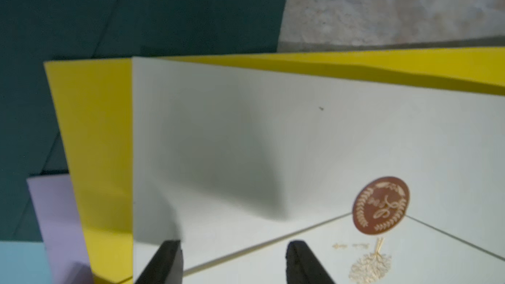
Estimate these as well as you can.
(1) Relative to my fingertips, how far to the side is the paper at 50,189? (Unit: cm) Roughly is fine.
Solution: left: 7 centimeters
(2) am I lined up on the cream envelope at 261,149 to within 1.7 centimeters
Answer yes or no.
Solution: no
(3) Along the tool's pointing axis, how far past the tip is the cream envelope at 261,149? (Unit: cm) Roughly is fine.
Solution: 3 centimeters
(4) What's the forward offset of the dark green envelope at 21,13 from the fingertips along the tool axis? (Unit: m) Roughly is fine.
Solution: 0.02 meters
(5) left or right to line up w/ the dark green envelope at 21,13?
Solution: left
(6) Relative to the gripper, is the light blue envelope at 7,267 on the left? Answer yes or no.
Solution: yes
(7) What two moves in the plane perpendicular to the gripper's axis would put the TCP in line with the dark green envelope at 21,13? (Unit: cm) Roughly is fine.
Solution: left: 7 centimeters, then up: 8 centimeters
